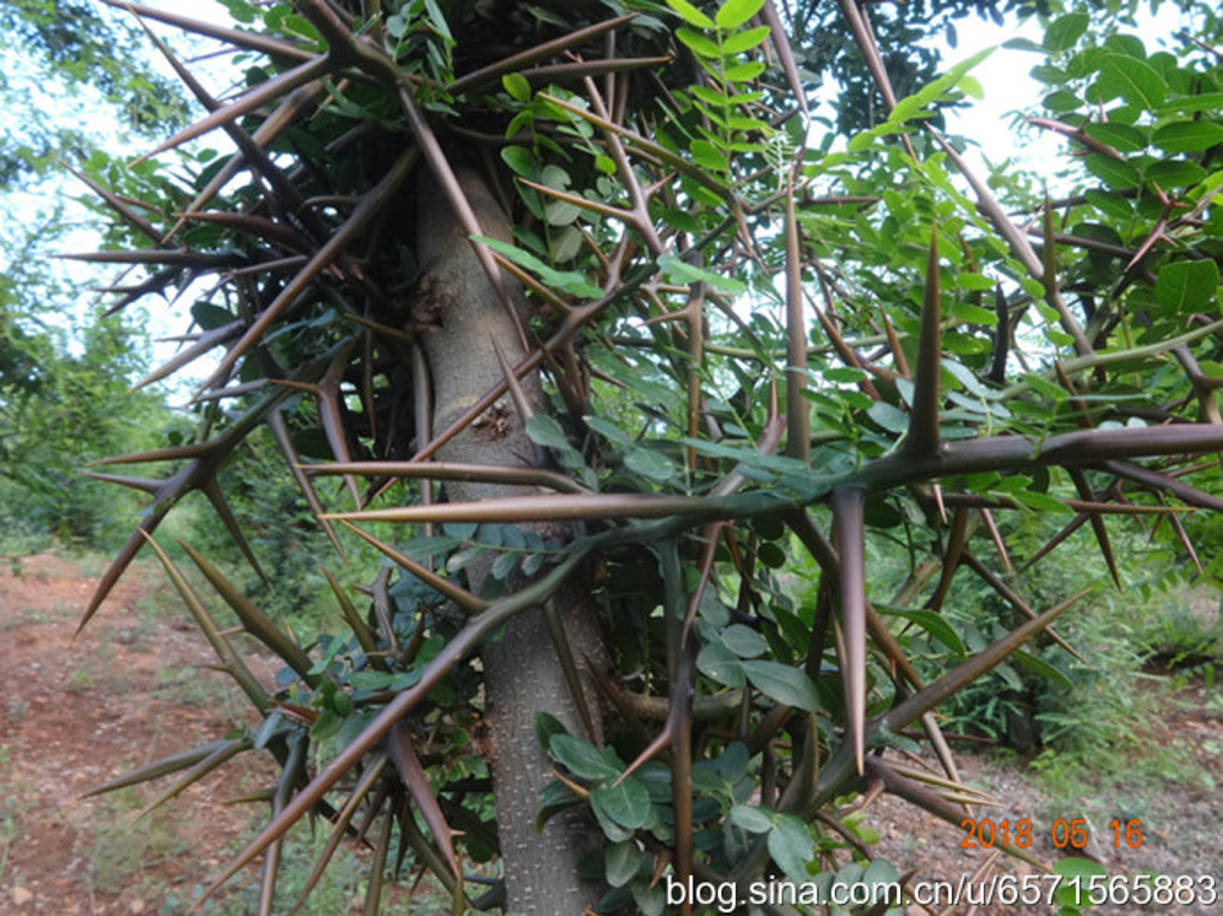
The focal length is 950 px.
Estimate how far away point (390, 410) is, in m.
1.041
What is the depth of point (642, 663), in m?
0.904
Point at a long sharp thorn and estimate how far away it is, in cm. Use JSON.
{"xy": [853, 608], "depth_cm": 52.6}
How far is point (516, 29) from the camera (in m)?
0.948
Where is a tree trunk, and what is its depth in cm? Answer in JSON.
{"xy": [525, 642], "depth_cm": 80.2}
